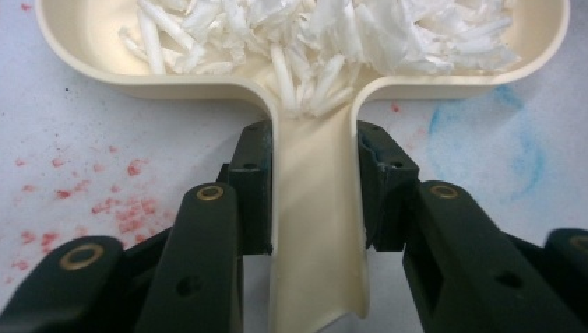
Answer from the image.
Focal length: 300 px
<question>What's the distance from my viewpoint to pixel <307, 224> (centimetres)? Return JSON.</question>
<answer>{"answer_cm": 9}</answer>
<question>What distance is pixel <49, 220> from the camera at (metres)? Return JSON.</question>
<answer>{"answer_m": 0.10}</answer>
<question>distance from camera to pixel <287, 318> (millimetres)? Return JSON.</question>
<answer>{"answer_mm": 88}</answer>
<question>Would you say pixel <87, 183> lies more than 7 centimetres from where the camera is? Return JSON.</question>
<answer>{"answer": true}</answer>
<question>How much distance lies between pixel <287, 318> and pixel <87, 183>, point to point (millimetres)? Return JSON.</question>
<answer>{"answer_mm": 80}</answer>
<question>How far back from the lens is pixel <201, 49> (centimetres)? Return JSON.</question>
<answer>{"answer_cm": 10}</answer>
